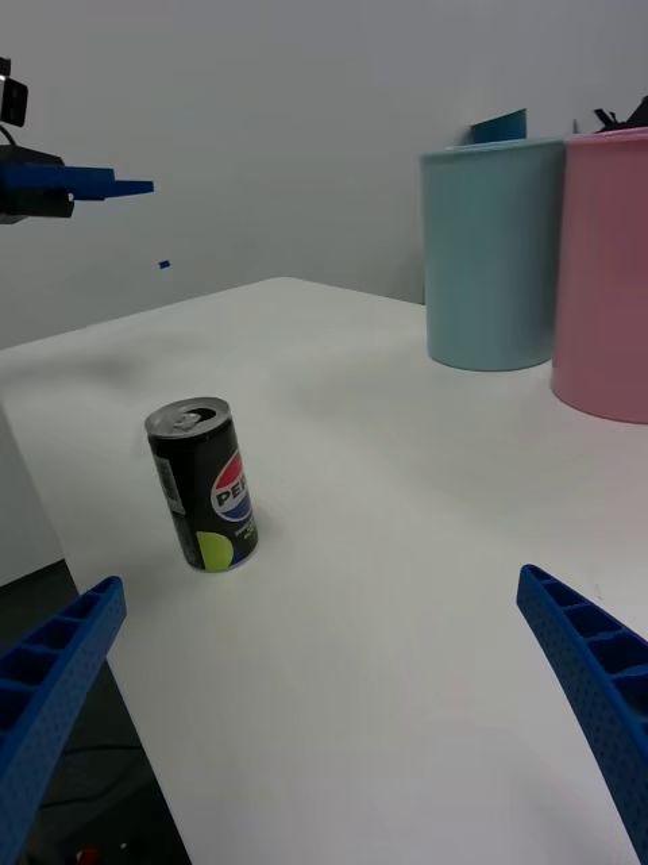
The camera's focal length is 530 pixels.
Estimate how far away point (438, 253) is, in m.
0.561
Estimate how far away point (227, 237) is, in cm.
156.2
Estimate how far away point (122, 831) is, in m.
0.990
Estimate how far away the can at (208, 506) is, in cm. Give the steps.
Actual span: about 11.4 cm
Edge pixels: (182, 400), (225, 570)
Span in the image = sqrt((225 - 182)^2 + (570 - 400)^2) = 175 px
Distance = focal length * actual span / span in the image = 530 * 11.4 / 175 = 34.5 cm
